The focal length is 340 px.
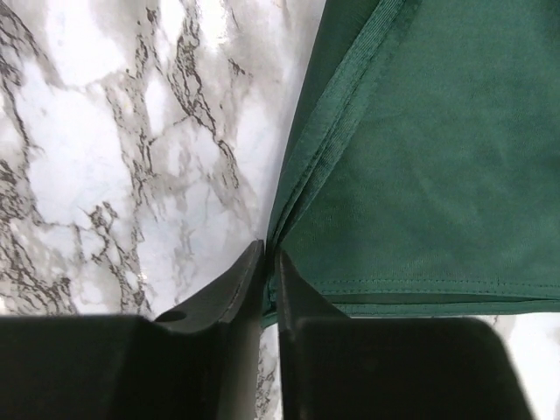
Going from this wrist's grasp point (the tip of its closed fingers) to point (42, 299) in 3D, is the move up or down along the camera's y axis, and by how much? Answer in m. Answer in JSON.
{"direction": "down", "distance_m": 0.021}

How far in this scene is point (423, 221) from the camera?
0.158 meters

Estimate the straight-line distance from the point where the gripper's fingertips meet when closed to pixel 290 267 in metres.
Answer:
0.033

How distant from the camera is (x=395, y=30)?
134mm

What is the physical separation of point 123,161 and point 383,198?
0.113m

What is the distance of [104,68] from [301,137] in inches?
3.20

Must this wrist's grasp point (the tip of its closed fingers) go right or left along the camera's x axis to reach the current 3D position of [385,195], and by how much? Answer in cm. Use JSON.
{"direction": "right", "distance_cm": 5.3}

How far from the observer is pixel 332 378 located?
30 millimetres

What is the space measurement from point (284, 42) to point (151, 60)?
0.171 feet

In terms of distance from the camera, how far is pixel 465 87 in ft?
0.470

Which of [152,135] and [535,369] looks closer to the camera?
[152,135]

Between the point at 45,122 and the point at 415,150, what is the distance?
15.4cm

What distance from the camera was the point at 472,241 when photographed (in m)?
0.163

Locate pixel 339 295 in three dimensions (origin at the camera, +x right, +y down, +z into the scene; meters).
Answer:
(0.027, 0.039, 0.165)

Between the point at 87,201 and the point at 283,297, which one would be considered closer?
the point at 283,297

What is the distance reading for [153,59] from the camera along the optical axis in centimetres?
13.2

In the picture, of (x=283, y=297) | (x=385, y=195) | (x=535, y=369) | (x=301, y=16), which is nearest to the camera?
(x=283, y=297)

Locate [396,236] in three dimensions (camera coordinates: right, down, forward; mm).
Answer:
(54, 11, 161)

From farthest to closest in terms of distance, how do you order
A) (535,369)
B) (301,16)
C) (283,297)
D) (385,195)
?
(535,369) > (385,195) > (301,16) > (283,297)

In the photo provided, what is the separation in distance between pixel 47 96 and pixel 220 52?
0.229ft

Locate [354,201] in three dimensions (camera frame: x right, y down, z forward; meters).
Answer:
(0.033, -0.006, 0.154)

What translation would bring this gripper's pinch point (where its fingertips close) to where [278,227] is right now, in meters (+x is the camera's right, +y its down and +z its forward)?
(0.005, -0.013, 0.001)

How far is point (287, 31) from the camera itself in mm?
133

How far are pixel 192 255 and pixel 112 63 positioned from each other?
0.085 meters

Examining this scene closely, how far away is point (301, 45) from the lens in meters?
0.134

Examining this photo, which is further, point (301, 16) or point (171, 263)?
point (171, 263)

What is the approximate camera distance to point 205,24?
0.425ft
